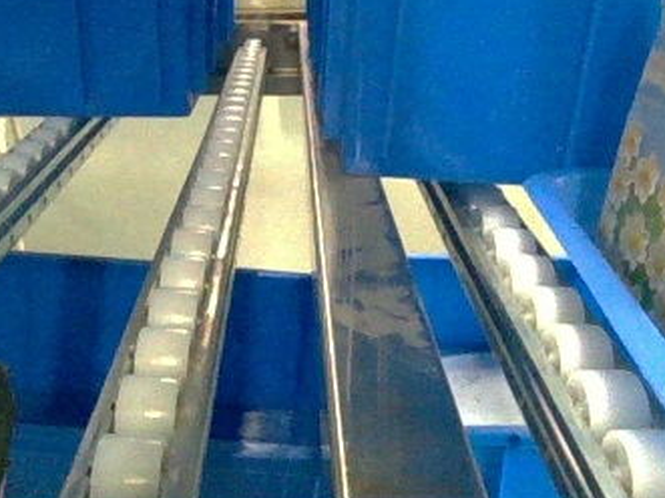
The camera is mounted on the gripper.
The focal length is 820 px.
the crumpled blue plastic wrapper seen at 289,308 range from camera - Crumpled blue plastic wrapper not visible
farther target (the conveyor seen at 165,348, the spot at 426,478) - The conveyor seen at 165,348
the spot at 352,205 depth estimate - 16.9 in
